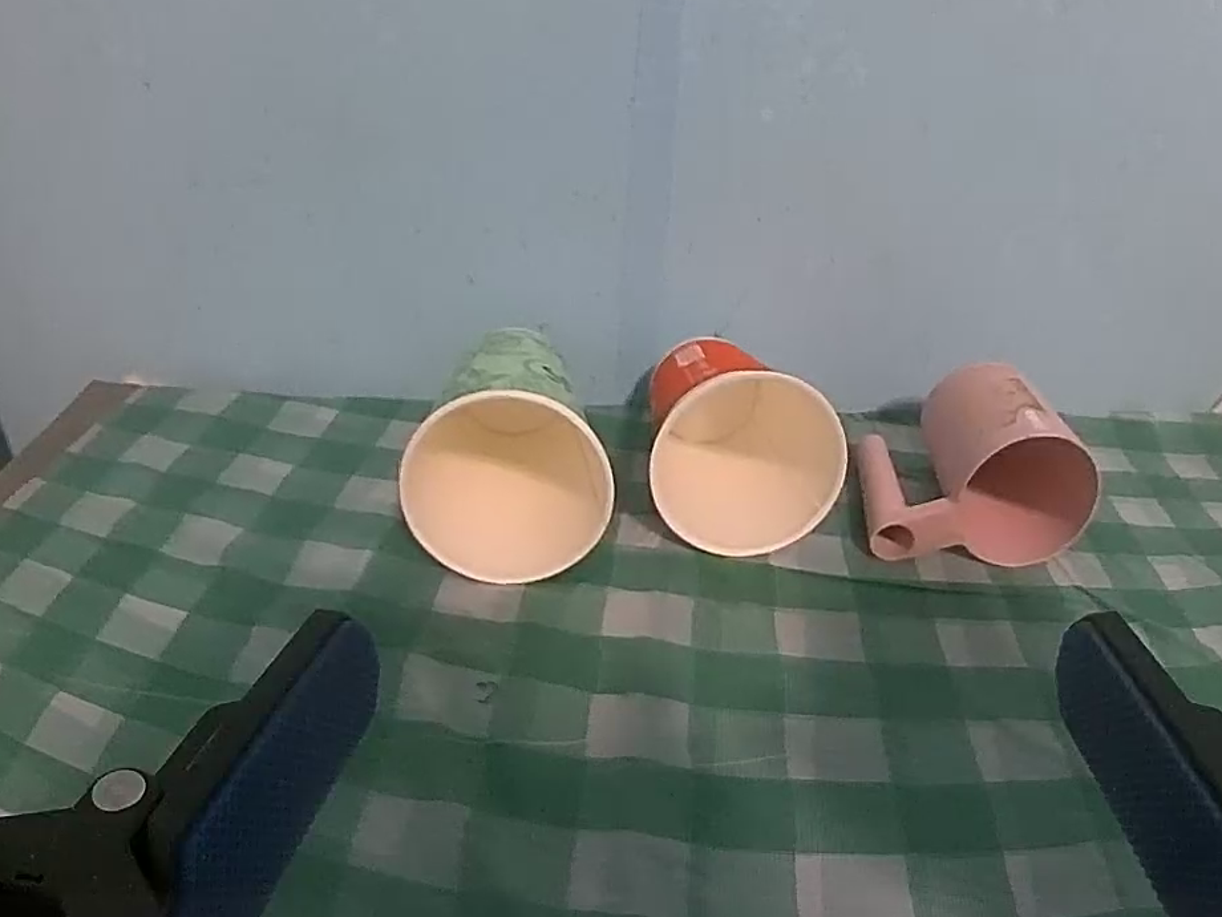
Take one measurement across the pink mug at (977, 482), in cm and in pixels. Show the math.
Real size ≈ 10.8 cm
Edges: (878, 557), (1062, 419)
Size in the image = √((1062 − 878)² + (557 − 419)²) = 230 px
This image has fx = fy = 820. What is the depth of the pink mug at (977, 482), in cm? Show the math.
Distance from the camera = focal length × real size ÷ size in the image = 820 × 10.8 ÷ 230 = 38.5 cm
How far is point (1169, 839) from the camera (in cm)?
6.7
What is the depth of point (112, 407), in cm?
40.2
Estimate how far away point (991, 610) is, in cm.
34.4
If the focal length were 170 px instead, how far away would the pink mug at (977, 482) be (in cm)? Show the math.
Distance from the camera = focal length × real size ÷ size in the image = 170 × 10.8 ÷ 230 = 8.0 cm
